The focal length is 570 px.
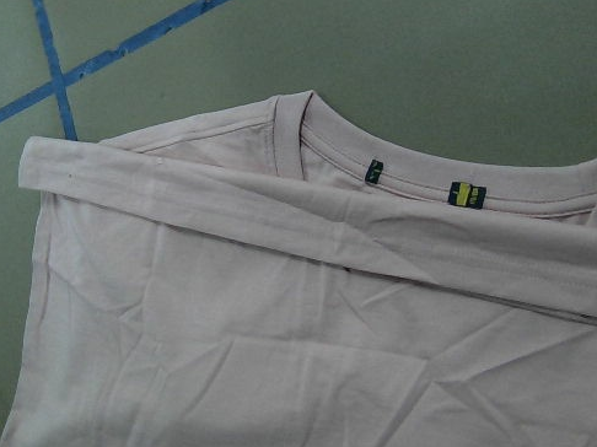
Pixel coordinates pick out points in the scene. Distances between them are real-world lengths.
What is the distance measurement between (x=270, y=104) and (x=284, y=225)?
2.84 inches

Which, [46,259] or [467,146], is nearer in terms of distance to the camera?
[467,146]

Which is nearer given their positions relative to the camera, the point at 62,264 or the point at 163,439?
the point at 163,439

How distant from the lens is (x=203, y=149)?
1.157 ft

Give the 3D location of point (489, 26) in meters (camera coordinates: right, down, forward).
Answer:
(0.097, -0.100, 0.294)

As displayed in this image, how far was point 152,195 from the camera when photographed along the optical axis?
0.365 meters

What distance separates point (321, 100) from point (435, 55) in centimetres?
6.6

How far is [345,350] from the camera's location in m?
0.314

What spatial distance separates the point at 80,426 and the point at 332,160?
0.254m

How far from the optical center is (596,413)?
27.2 centimetres

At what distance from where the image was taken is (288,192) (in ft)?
1.062

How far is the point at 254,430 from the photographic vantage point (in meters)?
0.340

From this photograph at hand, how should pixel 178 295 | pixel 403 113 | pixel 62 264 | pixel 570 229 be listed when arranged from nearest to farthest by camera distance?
1. pixel 570 229
2. pixel 403 113
3. pixel 178 295
4. pixel 62 264

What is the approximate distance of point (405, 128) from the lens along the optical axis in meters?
0.310

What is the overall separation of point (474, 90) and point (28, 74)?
312 mm

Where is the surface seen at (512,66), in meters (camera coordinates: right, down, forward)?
(0.107, -0.078, 0.289)

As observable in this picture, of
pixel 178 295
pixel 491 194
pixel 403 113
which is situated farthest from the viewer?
pixel 178 295

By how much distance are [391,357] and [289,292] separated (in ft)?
0.229

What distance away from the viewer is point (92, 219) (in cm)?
38.7

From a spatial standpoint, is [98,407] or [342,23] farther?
[98,407]

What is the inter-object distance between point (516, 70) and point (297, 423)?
0.223 meters

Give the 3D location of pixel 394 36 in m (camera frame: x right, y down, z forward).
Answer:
(0.052, -0.101, 0.312)

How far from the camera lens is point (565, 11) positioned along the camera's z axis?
0.280 m
